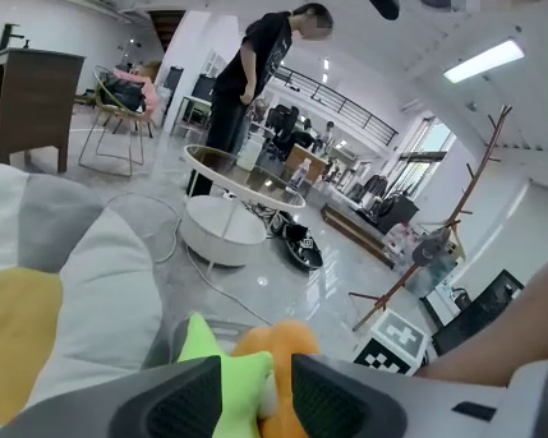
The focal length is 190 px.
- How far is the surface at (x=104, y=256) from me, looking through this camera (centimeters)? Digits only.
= 37.7
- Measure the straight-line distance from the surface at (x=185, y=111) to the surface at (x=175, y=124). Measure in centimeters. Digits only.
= 33.9
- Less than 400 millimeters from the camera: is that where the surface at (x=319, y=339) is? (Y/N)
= N.
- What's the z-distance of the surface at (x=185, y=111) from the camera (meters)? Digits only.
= 3.567
